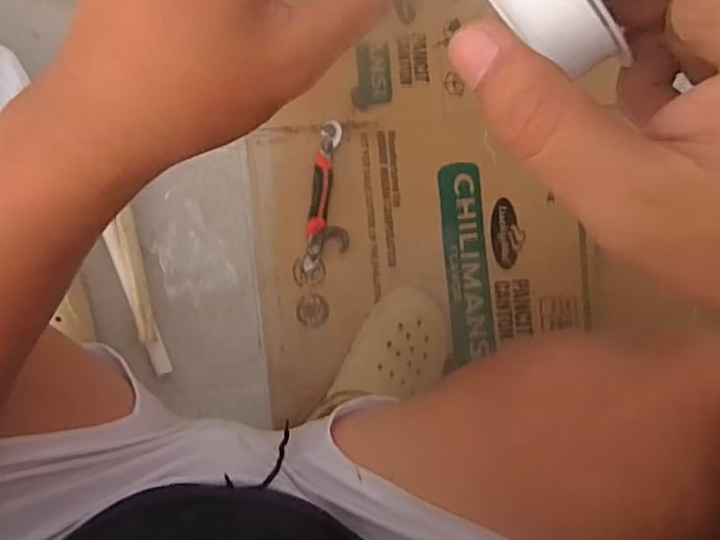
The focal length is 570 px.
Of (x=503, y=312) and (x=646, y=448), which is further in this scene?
(x=503, y=312)

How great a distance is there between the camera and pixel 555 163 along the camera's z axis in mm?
148

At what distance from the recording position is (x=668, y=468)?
0.323 metres

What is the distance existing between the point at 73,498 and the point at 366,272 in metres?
0.453

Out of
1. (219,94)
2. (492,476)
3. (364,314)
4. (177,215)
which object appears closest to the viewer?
(219,94)

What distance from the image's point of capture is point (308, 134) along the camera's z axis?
2.381ft

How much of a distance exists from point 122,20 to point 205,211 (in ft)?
1.736

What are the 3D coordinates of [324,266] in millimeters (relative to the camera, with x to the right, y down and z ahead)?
(-46, -4, 732)

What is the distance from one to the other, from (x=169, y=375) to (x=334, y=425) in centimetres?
31.0

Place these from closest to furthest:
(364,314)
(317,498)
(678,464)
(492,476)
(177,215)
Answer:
(678,464), (492,476), (317,498), (177,215), (364,314)

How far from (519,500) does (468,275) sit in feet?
1.454

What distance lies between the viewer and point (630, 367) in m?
0.350

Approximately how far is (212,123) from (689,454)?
299 mm

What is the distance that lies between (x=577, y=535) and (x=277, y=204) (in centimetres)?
50.6

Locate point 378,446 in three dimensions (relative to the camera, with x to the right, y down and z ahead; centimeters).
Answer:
(1.3, 13.1, 42.1)

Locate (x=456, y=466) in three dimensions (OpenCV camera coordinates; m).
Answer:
(0.065, 0.134, 0.389)

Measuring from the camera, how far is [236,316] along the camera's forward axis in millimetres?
707

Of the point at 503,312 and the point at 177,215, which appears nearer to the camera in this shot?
the point at 177,215

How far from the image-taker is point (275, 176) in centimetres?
72.2

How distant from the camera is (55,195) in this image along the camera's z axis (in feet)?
0.607

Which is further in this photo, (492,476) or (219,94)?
(492,476)

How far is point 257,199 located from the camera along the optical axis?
28.26 inches

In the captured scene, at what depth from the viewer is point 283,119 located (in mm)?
720
